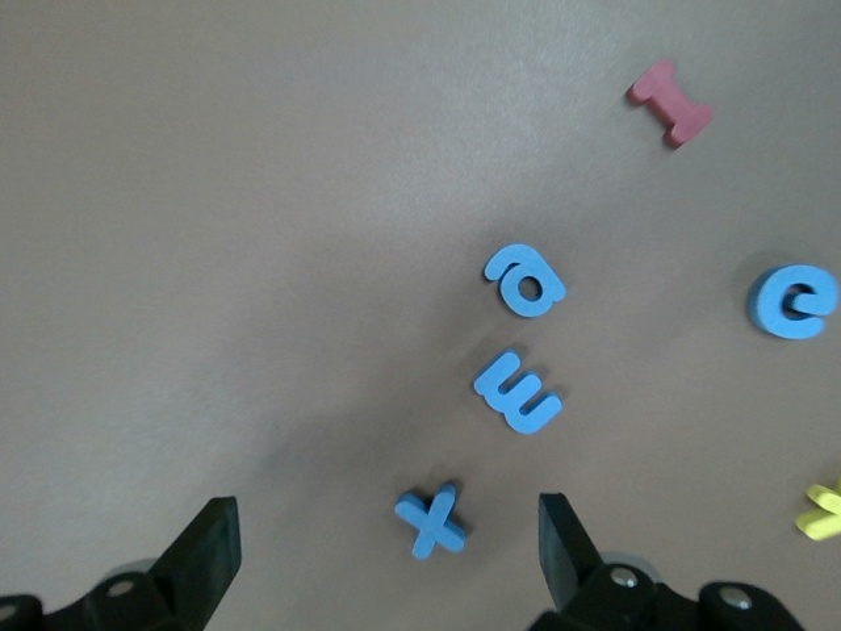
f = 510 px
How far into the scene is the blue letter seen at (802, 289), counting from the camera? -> 21.8 cm.
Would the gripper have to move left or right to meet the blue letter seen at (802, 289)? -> Right.
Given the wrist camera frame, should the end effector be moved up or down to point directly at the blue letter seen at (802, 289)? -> Up.
